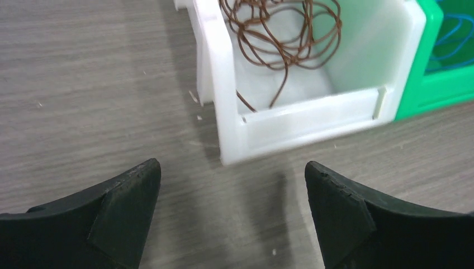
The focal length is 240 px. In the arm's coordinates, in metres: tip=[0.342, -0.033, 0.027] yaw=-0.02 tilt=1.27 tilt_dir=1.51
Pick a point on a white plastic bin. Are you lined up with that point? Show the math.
White plastic bin: pixel (340, 99)
Going straight down, the gripper lands at: (232, 164)
Gap right in the picture ≈ 0.061 m
Gap up in the picture ≈ 0.034 m
Picture right, in the arm's axes = (cos(yaw), sin(yaw)) = (cos(-0.02), sin(-0.02)) = (1.000, -0.020)
Picture up, in the arm's axes = (-sin(yaw), cos(yaw)) = (0.020, 1.000)
Move = gap right * picture right + gap up * picture up = 0.061 * (1.000, -0.020) + 0.034 * (0.020, 1.000) = (0.062, 0.033) m
New position = tip + move = (0.342, -0.033) + (0.062, 0.033) = (0.404, 0.000) m
Length of the move = sqrt(0.062^2 + 0.033^2) = 0.070 m
Lined up (within 0.02 m)? 0.070 >= 0.02, so no
